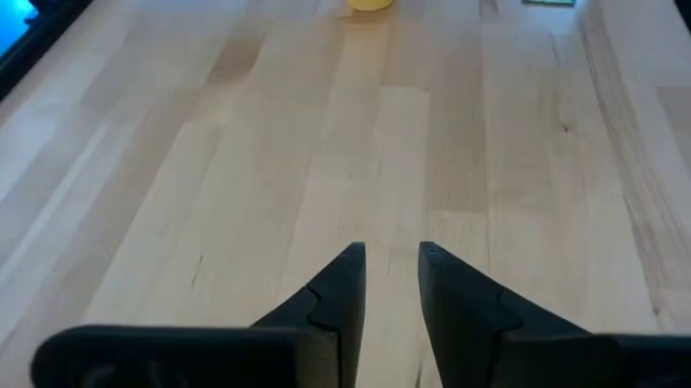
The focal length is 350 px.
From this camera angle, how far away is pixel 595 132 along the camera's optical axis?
28.3 centimetres

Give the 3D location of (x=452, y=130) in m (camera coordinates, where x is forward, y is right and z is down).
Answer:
(0.300, 0.090, -0.058)

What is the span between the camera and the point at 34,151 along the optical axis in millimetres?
349

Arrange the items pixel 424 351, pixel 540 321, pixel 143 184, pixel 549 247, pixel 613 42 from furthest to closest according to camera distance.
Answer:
pixel 613 42 → pixel 143 184 → pixel 549 247 → pixel 424 351 → pixel 540 321

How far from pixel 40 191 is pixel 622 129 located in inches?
20.13

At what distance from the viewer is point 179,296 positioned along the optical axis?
0.822ft

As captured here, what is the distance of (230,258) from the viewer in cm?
26.2

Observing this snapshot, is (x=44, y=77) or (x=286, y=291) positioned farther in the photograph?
(x=44, y=77)

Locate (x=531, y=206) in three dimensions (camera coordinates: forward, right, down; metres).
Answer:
(0.255, 0.135, 0.006)

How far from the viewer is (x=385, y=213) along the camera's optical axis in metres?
0.27

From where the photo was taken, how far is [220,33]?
0.42m

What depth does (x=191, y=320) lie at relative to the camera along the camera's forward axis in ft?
0.79

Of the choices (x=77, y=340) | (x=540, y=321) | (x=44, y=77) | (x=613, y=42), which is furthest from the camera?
(x=44, y=77)

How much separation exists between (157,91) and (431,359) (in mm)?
374

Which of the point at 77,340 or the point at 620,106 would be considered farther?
the point at 620,106

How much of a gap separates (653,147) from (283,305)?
32.8 centimetres

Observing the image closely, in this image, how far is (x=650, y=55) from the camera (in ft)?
1.05

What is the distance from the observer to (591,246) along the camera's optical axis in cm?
23.5

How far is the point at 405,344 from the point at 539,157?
179 mm

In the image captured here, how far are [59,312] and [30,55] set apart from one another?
1.198 feet

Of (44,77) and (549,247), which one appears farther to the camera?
(44,77)

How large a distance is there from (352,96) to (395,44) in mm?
86

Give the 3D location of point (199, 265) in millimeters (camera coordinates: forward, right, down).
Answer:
(262, -112, 51)
